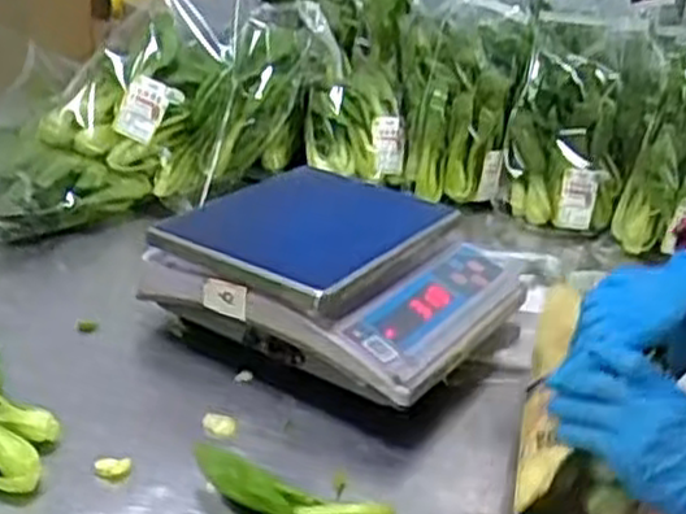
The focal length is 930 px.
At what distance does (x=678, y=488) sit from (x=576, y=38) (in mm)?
848

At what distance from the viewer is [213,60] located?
1135 mm

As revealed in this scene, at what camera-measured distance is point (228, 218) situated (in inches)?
37.90

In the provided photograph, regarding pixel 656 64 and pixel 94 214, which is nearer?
pixel 94 214

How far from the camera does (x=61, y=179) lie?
1.029 meters

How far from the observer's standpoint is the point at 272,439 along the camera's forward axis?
2.645 ft

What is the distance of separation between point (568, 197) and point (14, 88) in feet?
2.380

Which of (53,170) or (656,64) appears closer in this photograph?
(53,170)

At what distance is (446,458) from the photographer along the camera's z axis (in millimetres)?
814

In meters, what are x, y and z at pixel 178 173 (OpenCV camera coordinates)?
(-0.200, -0.102, 1.135)

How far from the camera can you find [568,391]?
0.713m

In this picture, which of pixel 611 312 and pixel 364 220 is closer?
pixel 611 312

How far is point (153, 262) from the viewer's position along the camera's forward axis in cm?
89.9

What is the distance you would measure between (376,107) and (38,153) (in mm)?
450

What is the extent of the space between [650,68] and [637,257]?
10.49 inches

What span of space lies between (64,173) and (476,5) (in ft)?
2.022

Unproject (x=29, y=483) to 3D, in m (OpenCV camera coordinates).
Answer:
(-0.236, 0.171, 0.701)

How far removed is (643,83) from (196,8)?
2.020 feet

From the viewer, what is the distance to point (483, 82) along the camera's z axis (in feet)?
4.158

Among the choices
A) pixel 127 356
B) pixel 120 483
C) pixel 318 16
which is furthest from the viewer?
pixel 318 16

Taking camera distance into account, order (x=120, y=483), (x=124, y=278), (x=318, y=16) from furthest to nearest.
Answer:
(x=318, y=16) > (x=124, y=278) > (x=120, y=483)

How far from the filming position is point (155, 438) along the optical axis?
0.801 metres

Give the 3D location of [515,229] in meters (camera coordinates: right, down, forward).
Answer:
(0.233, -0.038, 1.268)
